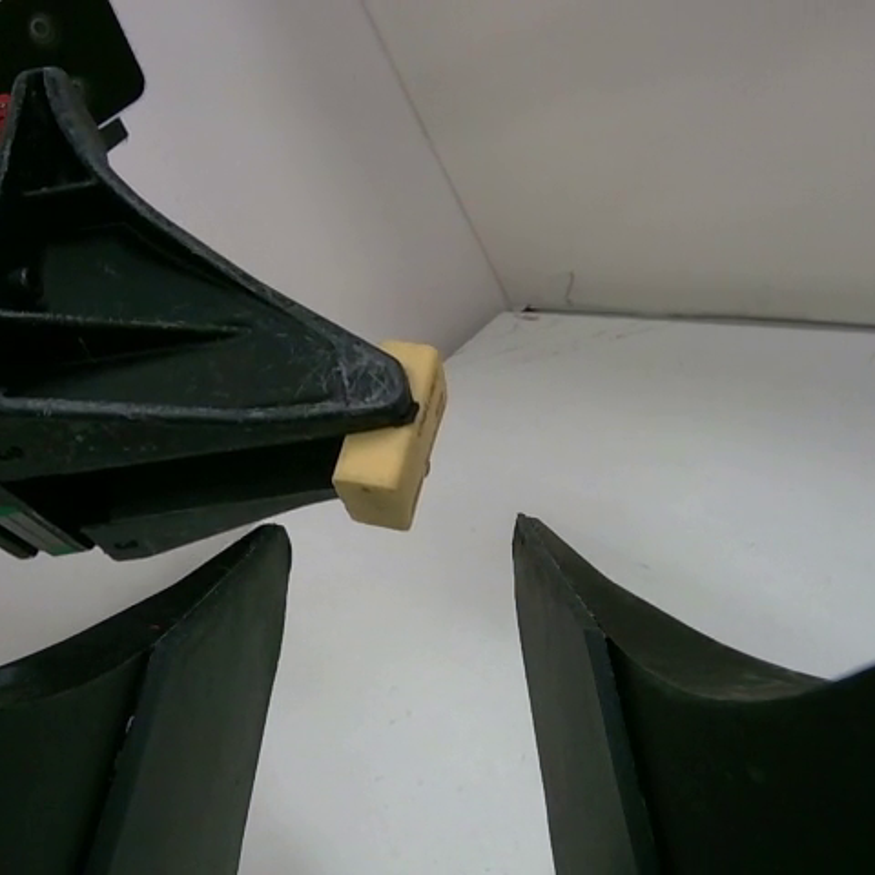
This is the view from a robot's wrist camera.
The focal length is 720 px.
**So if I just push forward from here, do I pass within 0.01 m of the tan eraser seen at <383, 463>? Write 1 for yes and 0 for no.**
0

